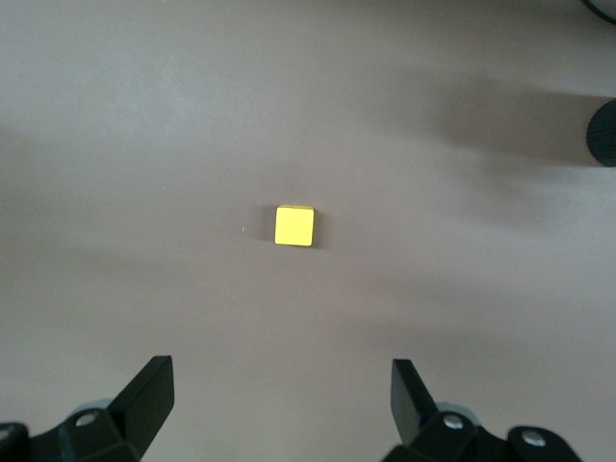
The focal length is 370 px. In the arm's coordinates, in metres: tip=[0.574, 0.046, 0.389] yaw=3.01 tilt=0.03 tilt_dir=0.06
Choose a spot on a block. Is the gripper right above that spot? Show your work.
Block: pixel (294, 225)
Spot straight below the gripper: (307, 246)
Offset right in the picture ≈ -0.018 m
Offset up in the picture ≈ 0.028 m
Picture right, in the arm's axes = (cos(yaw), sin(yaw)) = (cos(3.01), sin(3.01)) = (-0.991, 0.131)
Picture up, in the arm's axes = (-sin(yaw), cos(yaw)) = (-0.131, -0.991)
Move = offset right × picture right + offset up × picture up = -0.018 × (-0.991, 0.131) + 0.028 × (-0.131, -0.991) = (0.014, -0.030) m
Target = tip + move = (0.574, 0.046) + (0.014, -0.030) = (0.588, 0.016) m
Length of the move = √(0.014² + (-0.030)²) = 0.033 m
Lined up (within 0.02 m)? 0.033 ≥ 0.02, so no
